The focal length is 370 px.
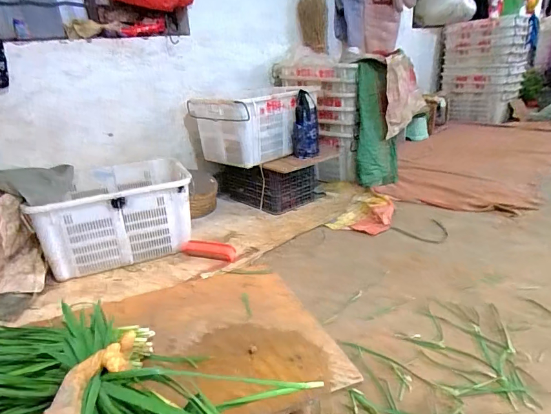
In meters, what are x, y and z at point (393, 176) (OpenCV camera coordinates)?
(0.745, -0.196, 2.429)

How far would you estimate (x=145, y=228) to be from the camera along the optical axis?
156.1 centimetres

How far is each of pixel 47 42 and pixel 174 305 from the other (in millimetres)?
1504

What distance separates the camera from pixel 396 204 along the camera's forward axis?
2.11 m

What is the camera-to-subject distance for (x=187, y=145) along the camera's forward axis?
220.4 cm

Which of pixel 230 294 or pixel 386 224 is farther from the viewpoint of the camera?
pixel 386 224

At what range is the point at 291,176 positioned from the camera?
2050 millimetres

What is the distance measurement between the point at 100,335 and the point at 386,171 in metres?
2.02

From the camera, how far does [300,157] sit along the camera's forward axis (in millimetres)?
2111

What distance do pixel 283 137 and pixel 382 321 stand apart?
115.7cm

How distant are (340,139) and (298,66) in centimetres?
57.8

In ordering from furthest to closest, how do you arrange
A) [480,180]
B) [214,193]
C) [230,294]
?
[480,180] → [214,193] → [230,294]

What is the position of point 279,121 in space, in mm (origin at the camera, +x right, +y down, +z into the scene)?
(18, -455, 1981)

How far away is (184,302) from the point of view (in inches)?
30.48

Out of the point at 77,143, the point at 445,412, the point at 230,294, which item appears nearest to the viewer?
the point at 230,294

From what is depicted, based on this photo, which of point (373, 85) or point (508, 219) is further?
point (373, 85)

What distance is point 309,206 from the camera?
7.132 feet

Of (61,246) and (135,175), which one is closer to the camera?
(61,246)

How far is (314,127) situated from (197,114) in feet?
2.14

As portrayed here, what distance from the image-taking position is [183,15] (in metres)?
1.98

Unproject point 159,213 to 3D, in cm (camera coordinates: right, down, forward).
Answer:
(-49.6, 2.6, 155.3)

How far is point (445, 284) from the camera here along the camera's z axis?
1.39 metres

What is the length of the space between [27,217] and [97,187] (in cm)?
46.6
